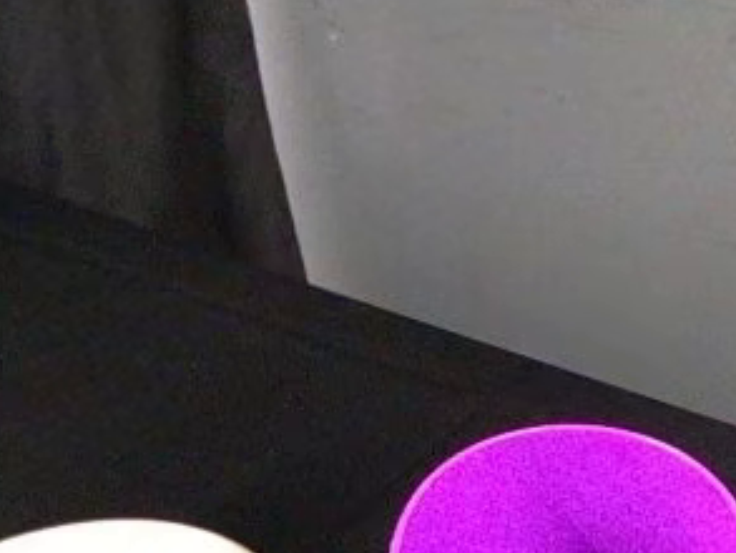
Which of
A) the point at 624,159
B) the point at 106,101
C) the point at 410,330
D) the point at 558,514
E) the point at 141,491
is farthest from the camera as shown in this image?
the point at 106,101

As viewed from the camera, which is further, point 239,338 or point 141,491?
point 239,338

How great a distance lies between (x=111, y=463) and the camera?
47.2cm

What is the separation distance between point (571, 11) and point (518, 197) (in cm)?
17.2

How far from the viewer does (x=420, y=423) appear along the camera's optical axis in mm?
467

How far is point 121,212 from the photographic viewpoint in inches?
37.81

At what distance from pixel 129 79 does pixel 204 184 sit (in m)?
0.113

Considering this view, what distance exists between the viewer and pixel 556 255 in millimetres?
841

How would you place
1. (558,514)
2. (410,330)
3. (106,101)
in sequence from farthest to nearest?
1. (106,101)
2. (410,330)
3. (558,514)

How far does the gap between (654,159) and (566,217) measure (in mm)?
102

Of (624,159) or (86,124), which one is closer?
(624,159)

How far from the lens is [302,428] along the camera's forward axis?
18.73 inches

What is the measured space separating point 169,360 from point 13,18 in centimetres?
46.7

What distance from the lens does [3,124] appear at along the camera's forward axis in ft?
2.994

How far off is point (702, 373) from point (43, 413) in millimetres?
511

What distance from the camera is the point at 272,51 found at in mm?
981

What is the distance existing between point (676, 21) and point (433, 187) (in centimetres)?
29.1

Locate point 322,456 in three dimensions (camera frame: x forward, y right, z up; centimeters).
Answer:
(45.6, -1.9, -8.1)

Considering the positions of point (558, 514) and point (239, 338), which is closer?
point (558, 514)

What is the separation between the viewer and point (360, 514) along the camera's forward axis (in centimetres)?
41.7

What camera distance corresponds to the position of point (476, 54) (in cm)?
81.9

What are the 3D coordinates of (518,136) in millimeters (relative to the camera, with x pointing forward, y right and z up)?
(821, 127, 117)

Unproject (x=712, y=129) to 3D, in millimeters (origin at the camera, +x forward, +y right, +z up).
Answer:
(700, 253, 108)
